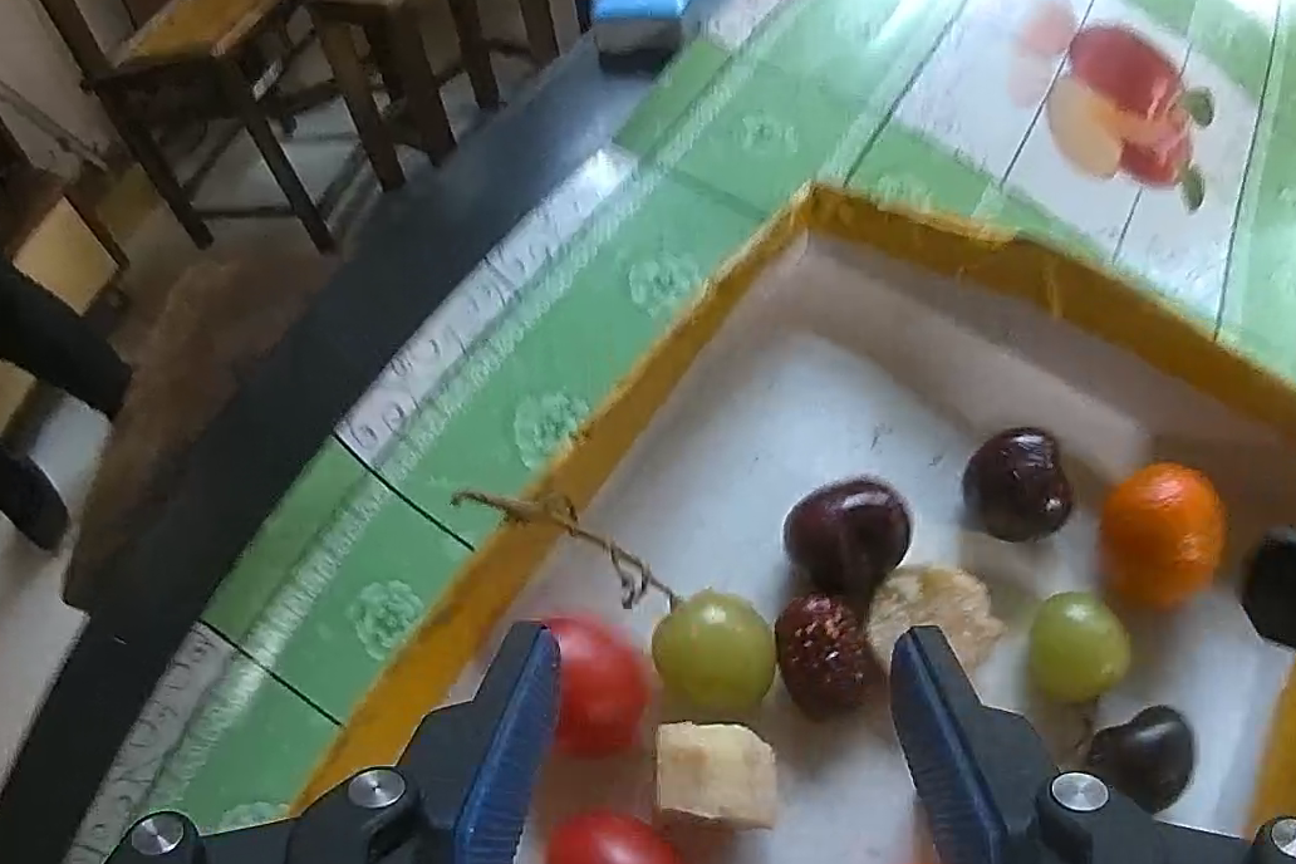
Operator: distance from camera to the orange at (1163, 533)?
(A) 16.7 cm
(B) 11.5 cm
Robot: (A)
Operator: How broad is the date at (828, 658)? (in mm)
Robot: 21 mm.
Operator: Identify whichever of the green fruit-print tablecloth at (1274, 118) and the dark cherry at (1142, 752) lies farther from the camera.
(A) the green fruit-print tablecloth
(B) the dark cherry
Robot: (A)
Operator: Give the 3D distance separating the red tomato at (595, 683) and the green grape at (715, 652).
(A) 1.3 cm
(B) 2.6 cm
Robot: (B)
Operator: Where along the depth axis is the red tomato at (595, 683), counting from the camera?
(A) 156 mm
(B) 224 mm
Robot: (A)
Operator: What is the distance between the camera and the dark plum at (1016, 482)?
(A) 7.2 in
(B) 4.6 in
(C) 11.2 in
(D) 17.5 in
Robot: (A)
